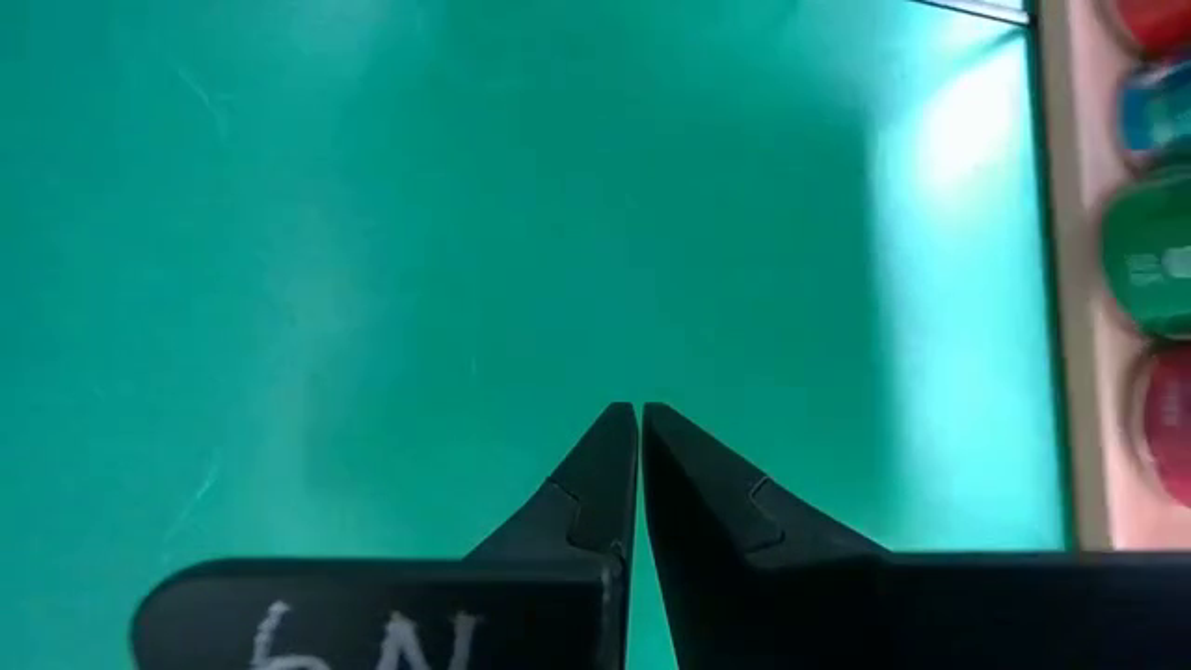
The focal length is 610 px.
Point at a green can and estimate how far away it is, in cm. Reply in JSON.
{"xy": [1147, 211], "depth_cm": 21.6}
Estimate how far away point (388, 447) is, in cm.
28.6
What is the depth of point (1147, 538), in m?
0.231
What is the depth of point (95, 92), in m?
0.261
